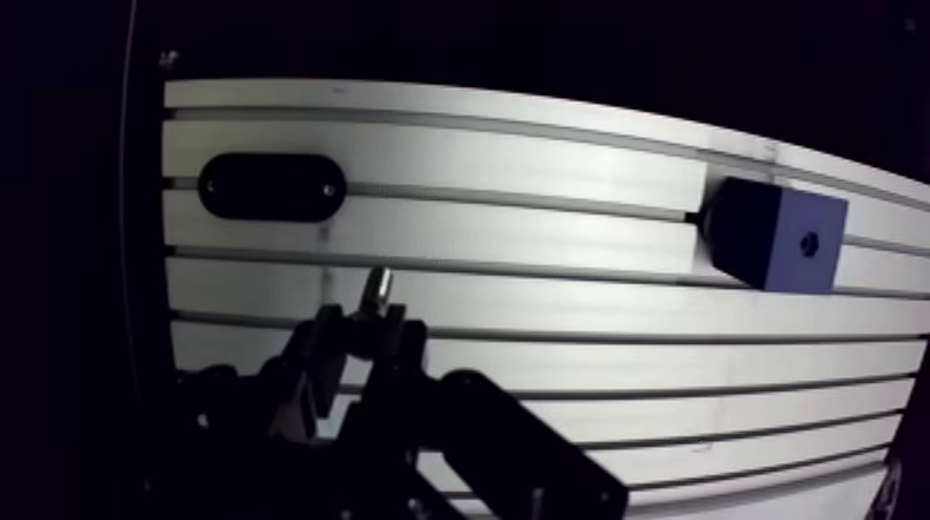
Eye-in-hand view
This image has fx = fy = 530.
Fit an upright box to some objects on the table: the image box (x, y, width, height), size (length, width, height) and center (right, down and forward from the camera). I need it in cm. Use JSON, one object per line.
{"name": "dark blue block", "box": [700, 178, 147, 115], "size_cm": [9.4, 7.2, 7.3], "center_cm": [22.9, -2.2, 35.5]}
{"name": "black oval plate", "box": [198, 154, 148, 69], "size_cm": [10.2, 4.2, 1.8], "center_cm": [-13.0, -5.0, 33.6]}

